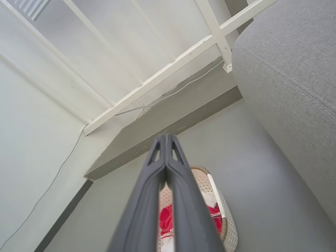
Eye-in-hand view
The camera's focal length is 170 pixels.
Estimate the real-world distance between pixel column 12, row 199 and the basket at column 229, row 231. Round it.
approximately 95 centimeters
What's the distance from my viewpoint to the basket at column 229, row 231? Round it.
approximately 34 centimeters
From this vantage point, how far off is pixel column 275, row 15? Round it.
approximately 32 centimeters
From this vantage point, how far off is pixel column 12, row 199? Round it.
approximately 74 centimeters
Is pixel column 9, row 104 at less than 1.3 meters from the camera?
yes
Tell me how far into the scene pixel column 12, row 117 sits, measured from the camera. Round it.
approximately 71 centimeters
